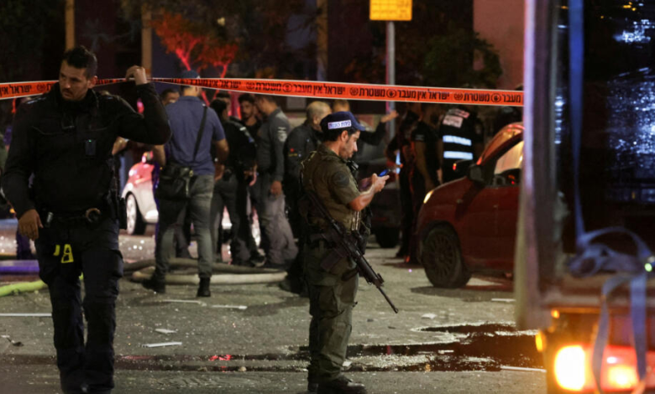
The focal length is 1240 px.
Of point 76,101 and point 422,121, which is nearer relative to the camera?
point 76,101

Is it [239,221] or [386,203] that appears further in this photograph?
[386,203]

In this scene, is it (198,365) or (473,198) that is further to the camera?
(473,198)

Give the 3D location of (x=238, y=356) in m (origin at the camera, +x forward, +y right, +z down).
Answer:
(8.51, -0.61, 1.10)

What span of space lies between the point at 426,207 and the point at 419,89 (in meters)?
2.77

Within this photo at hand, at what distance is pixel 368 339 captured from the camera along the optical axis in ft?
30.5

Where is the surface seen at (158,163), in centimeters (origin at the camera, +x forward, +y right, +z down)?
(1234, -169, -33)

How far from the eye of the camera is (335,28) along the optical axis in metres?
37.6

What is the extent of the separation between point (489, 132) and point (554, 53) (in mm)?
17339

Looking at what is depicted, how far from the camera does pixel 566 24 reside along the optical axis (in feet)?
19.6

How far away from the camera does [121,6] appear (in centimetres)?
3803

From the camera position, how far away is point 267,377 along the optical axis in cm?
770

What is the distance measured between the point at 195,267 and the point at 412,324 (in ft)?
13.6

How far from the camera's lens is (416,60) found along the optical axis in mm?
31406

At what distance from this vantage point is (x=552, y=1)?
444 centimetres

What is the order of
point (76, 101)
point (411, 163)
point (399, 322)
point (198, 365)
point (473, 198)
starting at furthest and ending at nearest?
point (411, 163), point (473, 198), point (399, 322), point (198, 365), point (76, 101)

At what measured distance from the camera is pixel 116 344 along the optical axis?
8.92 m

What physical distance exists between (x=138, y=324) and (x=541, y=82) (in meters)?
6.03

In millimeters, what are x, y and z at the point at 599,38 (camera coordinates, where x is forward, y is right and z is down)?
(6371, 1401, -818)

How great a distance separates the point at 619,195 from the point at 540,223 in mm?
2010

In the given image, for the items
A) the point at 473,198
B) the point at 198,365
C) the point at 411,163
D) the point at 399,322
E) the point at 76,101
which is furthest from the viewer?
the point at 411,163

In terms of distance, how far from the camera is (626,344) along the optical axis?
168 inches

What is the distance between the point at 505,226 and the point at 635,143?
18.1 ft
